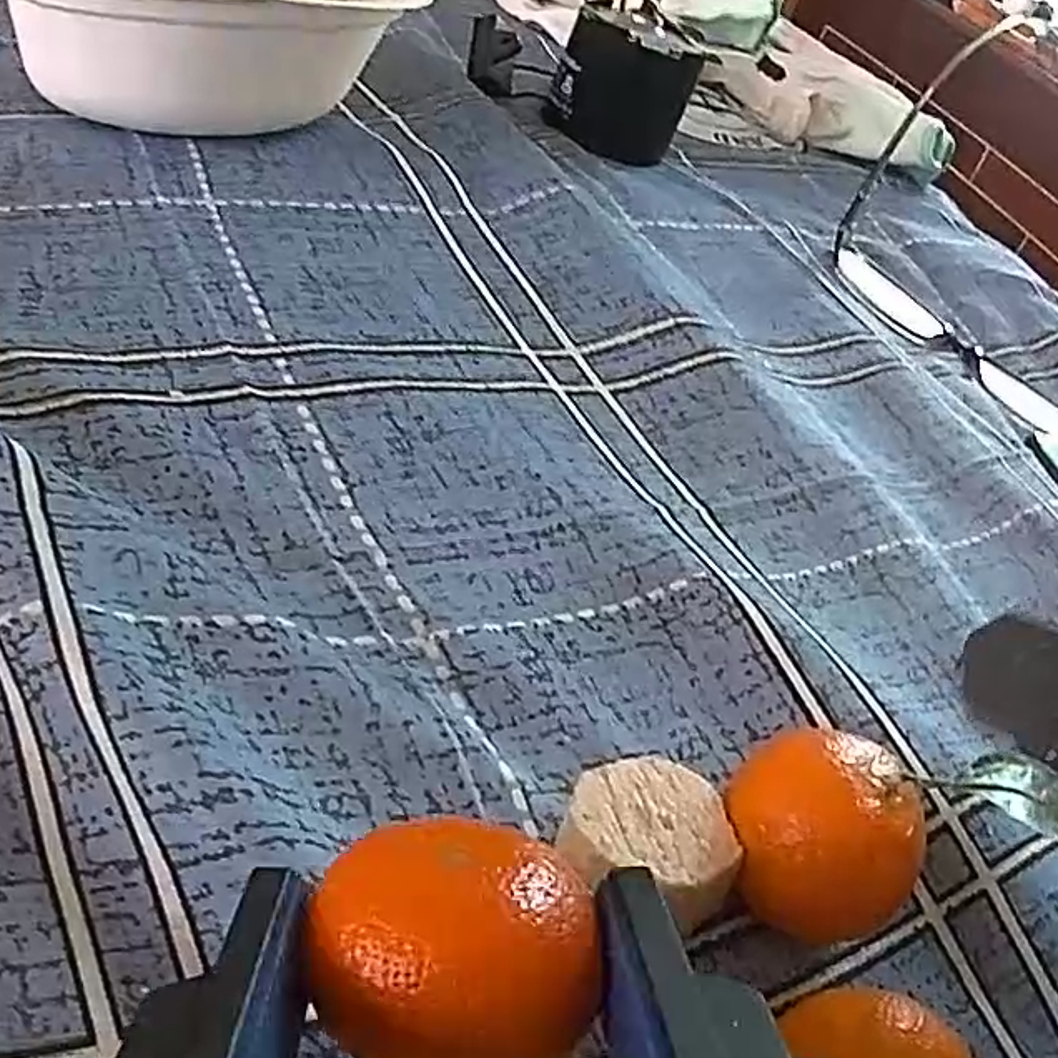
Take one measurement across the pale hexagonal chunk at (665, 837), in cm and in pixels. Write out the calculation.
True size ≈ 3.0 cm
Endpoints: (572, 788), (737, 875)
Size in pixels = √((737 - 572)² + (875 - 788)²) = 187 px
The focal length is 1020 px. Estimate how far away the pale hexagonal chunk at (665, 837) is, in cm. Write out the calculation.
Distance = focal length · true size / size in pixels = 1020 · 3.0 / 187 = 16.4 cm
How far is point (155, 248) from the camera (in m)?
0.243
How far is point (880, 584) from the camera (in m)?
0.239
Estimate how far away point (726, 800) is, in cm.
16.6
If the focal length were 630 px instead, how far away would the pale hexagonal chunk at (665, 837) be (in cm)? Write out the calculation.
Distance = focal length · true size / size in pixels = 630 · 3.0 / 187 = 10.1 cm
